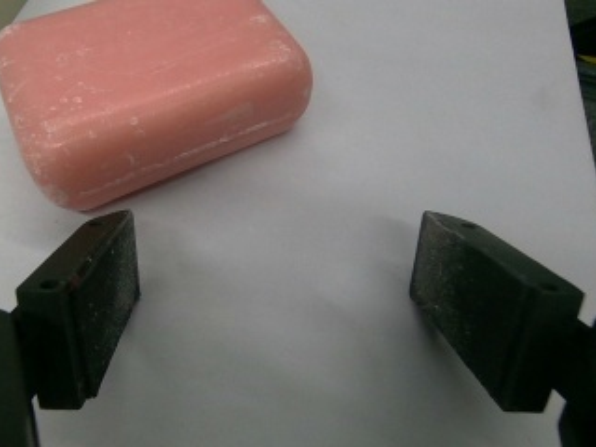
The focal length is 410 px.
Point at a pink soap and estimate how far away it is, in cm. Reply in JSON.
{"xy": [149, 84], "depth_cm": 9.8}
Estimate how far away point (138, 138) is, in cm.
9.7
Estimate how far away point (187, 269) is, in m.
0.11
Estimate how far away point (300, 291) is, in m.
0.11
